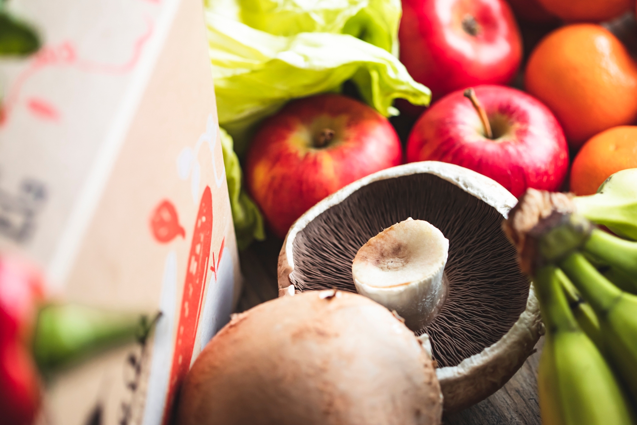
Which one is more in the foreground, the white mushroom rim near (492, 356) or the red apple near (509, 141)?
A. the white mushroom rim
B. the red apple
A. the white mushroom rim
How far into the scene is the surface at (587, 42), counting from the camera?
A. 64.9cm
B. 32.0cm
B. 32.0cm
What is the depth value of the brown mushroom cap near (471, 268)?
A. 26.8cm
B. 14.2cm
A. 26.8cm
